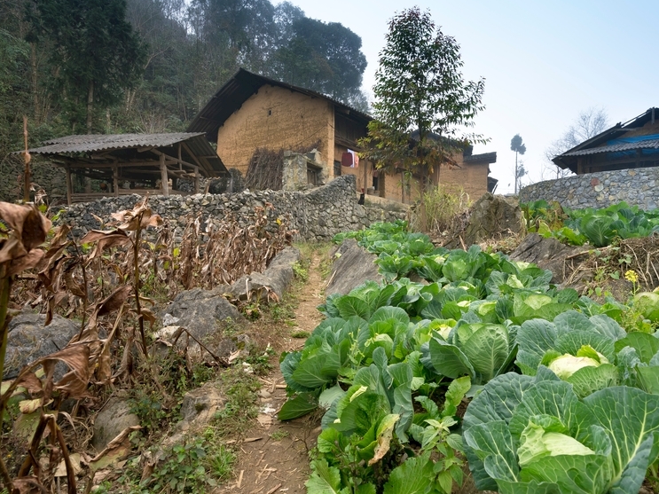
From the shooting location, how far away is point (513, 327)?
137 centimetres

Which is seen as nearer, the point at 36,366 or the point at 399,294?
the point at 36,366

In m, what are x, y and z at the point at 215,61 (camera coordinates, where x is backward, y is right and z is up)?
(-31.48, -8.29, 13.92)

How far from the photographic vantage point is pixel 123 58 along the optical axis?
2053cm

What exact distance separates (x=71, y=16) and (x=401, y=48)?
1587 cm

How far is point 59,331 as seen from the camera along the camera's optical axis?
264 cm

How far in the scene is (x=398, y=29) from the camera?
12.5 meters

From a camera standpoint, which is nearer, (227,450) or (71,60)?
(227,450)

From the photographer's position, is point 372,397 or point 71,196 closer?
point 372,397

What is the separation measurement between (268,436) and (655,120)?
76.4ft

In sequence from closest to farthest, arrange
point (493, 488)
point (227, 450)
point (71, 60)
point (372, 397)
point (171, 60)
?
point (493, 488)
point (372, 397)
point (227, 450)
point (71, 60)
point (171, 60)

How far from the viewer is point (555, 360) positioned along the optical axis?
1028 millimetres

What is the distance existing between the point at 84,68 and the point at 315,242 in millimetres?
14644

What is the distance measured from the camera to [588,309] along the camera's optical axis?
1748mm

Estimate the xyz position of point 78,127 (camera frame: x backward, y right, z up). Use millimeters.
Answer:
(-20782, -11831, 5709)

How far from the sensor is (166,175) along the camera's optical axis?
1491cm

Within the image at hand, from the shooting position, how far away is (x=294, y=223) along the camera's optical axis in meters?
12.4

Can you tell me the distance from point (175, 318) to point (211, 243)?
220 centimetres

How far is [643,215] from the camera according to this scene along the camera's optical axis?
5061 millimetres

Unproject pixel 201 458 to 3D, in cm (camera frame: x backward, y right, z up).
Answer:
(-181, -55, -94)

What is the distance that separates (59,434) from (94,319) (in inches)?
20.3

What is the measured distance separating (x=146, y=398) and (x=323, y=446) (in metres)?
1.15

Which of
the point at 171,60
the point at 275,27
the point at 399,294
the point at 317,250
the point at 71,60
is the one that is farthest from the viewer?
the point at 275,27
